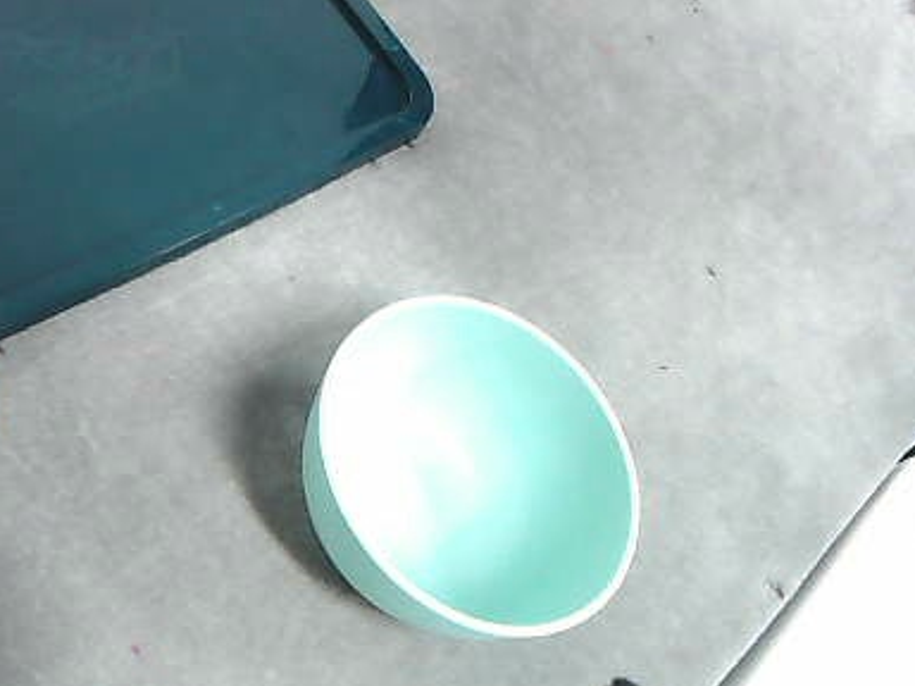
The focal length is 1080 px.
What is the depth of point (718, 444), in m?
0.48
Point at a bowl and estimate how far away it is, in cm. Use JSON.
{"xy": [477, 468], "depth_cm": 42.3}
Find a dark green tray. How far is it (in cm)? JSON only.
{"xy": [70, 84], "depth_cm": 41.0}
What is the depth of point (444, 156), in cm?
48.4
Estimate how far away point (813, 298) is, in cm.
55.1
